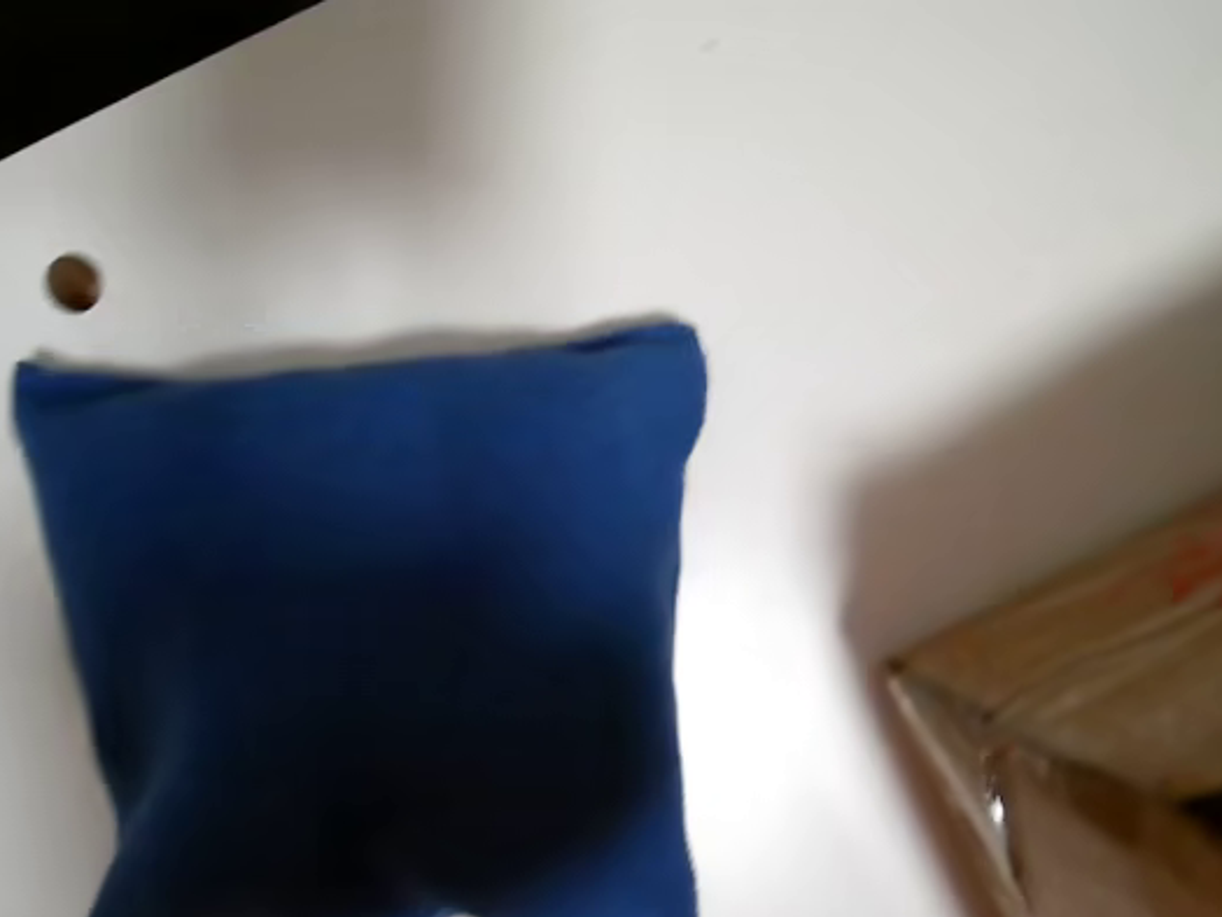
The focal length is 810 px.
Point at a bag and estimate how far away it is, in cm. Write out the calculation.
Location: (367, 652)
Opposite edges: (86, 697), (670, 658)
Apparent size = √((670 − 86)² + (697 − 658)²) = 585 px
Physical size ≈ 8.5 cm
Depth = focal length × physical size / apparent size = 810 × 8.5 / 585 = 11.8 cm
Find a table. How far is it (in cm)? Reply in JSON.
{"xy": [71, 285], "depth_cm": 11.3}
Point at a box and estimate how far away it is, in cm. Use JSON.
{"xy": [1139, 677], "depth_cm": 8.6}
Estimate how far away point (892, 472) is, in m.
0.121
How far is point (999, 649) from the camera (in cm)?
10.8
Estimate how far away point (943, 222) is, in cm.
11.5
